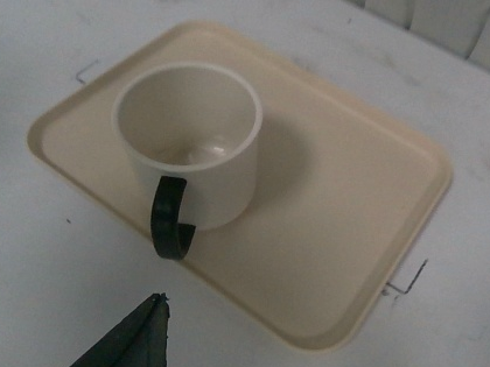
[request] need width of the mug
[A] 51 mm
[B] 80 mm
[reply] [B]
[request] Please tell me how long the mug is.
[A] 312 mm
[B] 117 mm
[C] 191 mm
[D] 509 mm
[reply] [B]
